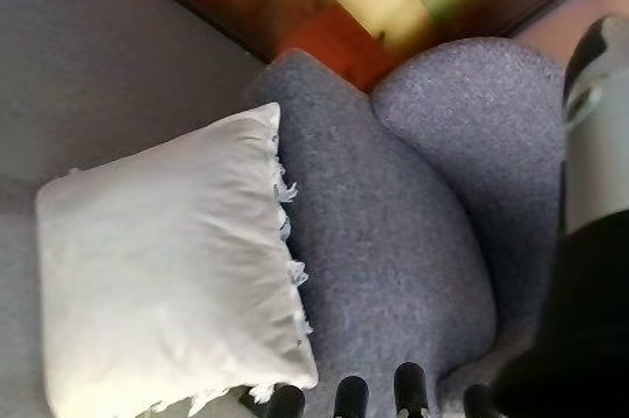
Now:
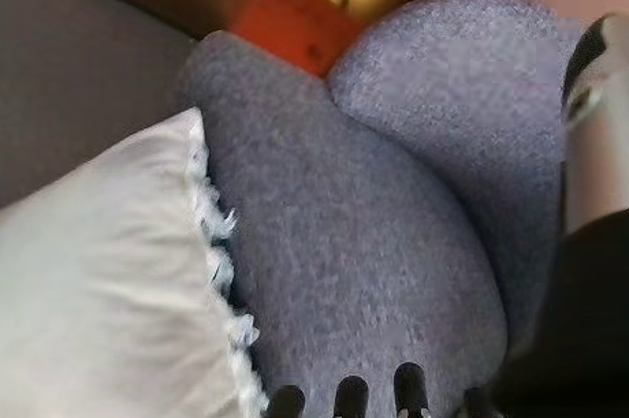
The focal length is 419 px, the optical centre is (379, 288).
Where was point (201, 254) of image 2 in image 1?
[275, 209]
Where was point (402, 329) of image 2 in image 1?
[416, 295]
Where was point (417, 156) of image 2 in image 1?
[435, 168]
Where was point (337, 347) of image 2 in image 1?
[366, 294]
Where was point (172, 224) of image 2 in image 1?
[257, 183]
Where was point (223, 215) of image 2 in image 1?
[287, 186]
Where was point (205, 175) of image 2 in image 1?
[276, 155]
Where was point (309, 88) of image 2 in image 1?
[358, 100]
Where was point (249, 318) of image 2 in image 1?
[301, 265]
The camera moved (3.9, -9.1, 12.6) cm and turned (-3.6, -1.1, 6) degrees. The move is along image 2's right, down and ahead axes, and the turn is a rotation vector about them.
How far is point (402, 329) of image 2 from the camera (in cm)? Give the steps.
Match in image 1: (416, 295)
Lens distortion: small
Corrected for the turn = (416, 295) rotated by (3.6, 1.1, -6) degrees = (423, 264)
Parallax in y = 264 - 329 = -65 px
Pixels from centre = 264 - 288 = -24 px
Depth = (focal length · move down - pixels from centre · move ahead) / parallax = (419 · (-9.1) - (-24) · 12.6) / (-65) = (-3812.9 - (-302.4)) / (-65) = -3510.5 / (-65) = 54.0 cm
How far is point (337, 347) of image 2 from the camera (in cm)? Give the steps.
Match in image 1: (366, 294)
Lens distortion: small
Corrected for the turn = (366, 294) rotated by (3.6, 1.1, -6) degrees = (373, 269)
Parallax in y = 269 - 347 = -78 px
Pixels from centre = 269 - 288 = -19 px
Depth = (focal length · move down - pixels from centre · move ahead) / parallax = (419 · (-9.1) - (-19) · 12.6) / (-78) = (-3812.9 - (-239.4)) / (-78) = -3573.5 / (-78) = 45.8 cm
